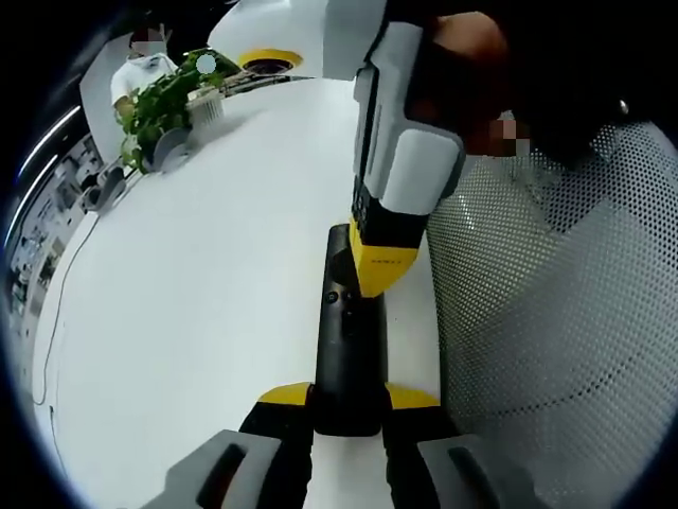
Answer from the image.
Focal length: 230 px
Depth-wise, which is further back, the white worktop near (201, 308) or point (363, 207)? The white worktop near (201, 308)
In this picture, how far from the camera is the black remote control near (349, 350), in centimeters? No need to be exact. 12 centimeters
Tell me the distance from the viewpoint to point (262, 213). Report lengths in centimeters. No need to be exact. 21 centimeters
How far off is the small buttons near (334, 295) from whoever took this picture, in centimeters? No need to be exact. 14 centimeters
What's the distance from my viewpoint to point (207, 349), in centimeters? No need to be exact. 14 centimeters
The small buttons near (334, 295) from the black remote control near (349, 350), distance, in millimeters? 36 millimeters
